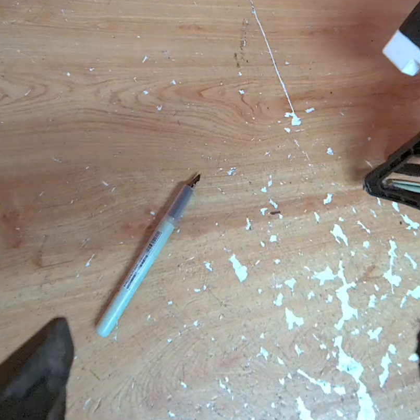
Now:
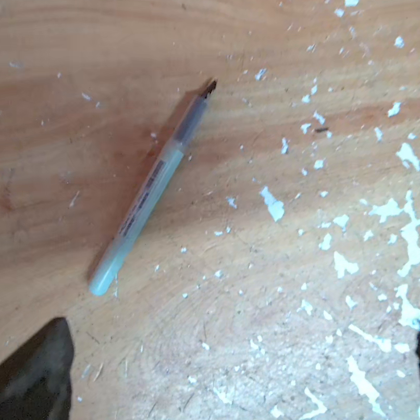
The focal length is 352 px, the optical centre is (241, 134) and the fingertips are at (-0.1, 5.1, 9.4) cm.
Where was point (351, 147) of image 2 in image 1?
[297, 226]
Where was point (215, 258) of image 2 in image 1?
[194, 310]
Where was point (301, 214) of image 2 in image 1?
[260, 277]
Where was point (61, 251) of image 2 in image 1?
[76, 301]
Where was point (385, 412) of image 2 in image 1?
out of view
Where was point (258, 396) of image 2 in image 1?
out of view
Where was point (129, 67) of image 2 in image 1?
[138, 163]
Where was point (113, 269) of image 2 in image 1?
[116, 316]
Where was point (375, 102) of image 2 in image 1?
[314, 193]
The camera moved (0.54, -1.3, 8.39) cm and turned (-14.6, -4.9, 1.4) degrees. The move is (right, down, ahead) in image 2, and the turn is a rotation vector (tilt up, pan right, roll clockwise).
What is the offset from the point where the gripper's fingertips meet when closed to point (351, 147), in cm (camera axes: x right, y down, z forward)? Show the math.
In image 1: (297, 226)
Lens distortion: small
Without the rotation = (297, 226) rotated by (14.6, 4.9, -1.4) degrees = (327, 133)
Parallax in x = 327 − 351 = -24 px
Pixels from centre = 327 − 241 = 86 px
Depth = (focal length × move right − pixels from centre × move ahead) / parallax = (352 × 0.54 − 86 × 8.39) / (-24) = (190.08 − 721.54) / (-24) = -531.46 / (-24) = 22.1 cm
Right of the camera = (x − centre x) × depth / focal length = (351 − 241) × 22.1 / 352 = 6.9 cm
Down from the camera = (y − centre y) × depth / focal length = (147 − 134) × 22.1 / 352 = 0.8 cm
From the fingertips = (right, down, depth) − fingertips = (6.9, 0.8, 22.1) − (-0.1, 5.1, 9.4) = (7.0, -4.3, 12.7) cm
Would closing now pinch that exact spot? no
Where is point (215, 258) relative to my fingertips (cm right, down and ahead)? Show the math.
In image 1: (194, 310)
Lens distortion: small, but non-square pixels can throw off triangulation
Depth ≈ 19.8 cm
Right of the camera ≈ -1.5 cm
Down from the camera ≈ 6.6 cm
From the fingertips = (right, down, depth) − fingertips = (-1.5, 6.6, 19.8) − (-0.1, 5.1, 9.4) = (-1.4, 1.5, 10.4) cm
Would closing now pinch that exact spot? no
